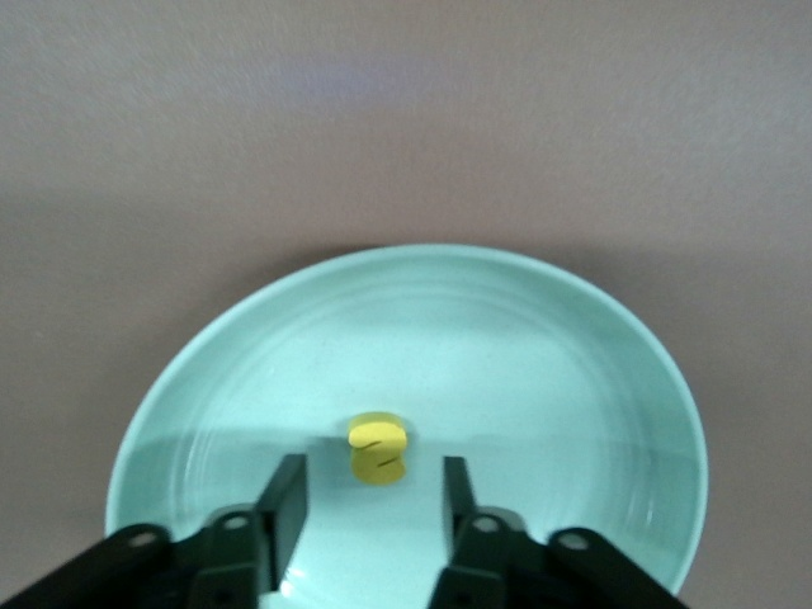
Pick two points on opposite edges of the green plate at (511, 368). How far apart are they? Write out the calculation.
Actual span ≈ 17.9 cm
Edge pixels: (130, 426), (700, 426)
Span in pixels = 700 − 130 = 570 px
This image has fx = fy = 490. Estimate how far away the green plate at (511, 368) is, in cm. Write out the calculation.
Depth = focal length × actual span ÷ span in pixels = 490 × 17.9 ÷ 570 = 15.4 cm
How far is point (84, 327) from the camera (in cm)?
16.0
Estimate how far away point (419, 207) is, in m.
0.16
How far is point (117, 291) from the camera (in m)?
0.16
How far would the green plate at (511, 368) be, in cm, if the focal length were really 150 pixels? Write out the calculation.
Depth = focal length × actual span ÷ span in pixels = 150 × 17.9 ÷ 570 = 4.7 cm
